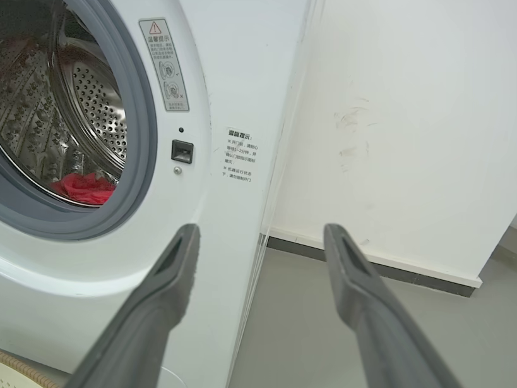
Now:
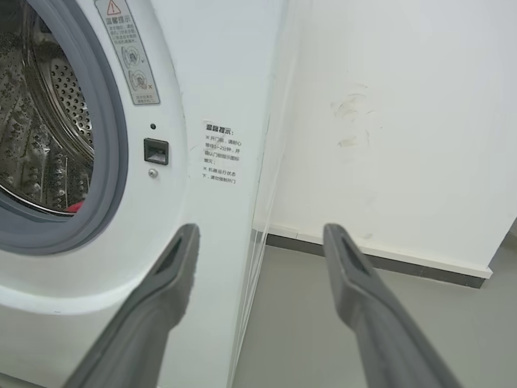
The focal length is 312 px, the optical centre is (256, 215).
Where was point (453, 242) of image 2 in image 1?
[445, 251]
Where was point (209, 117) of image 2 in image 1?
[232, 124]
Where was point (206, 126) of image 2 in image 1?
[229, 132]
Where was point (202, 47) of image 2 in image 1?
[231, 65]
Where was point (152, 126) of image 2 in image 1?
[180, 130]
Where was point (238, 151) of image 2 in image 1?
[254, 154]
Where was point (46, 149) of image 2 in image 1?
[64, 146]
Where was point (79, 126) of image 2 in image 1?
[95, 126]
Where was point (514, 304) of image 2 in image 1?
[502, 314]
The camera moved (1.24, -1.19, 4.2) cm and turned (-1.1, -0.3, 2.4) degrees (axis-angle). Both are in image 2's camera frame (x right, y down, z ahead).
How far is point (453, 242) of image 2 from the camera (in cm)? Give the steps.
Match in image 1: (445, 251)
Lens distortion: small
With the camera's turn undone = (445, 251) rotated by (1.1, 0.3, -2.4) degrees = (448, 237)
Shift in x = 448 - 453 = -5 px, too small to triangulate
Estimated depth ≈ 91.0 cm
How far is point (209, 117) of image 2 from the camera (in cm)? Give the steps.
Match in image 1: (232, 124)
Lens distortion: small
With the camera's turn undone = (232, 124) rotated by (1.1, 0.3, -2.4) degrees = (230, 119)
Shift in x = 230 - 209 = 21 px
Pixels from centre = 230 - 256 = -26 px
Depth = (focal length * move right - pixels from centre * move ahead) / shift = (312 * 1.24 - (-26) * 4.2) / 21 = (386.88 - (-109.2)) / 21 = 496.08 / 21 = 23.6 cm
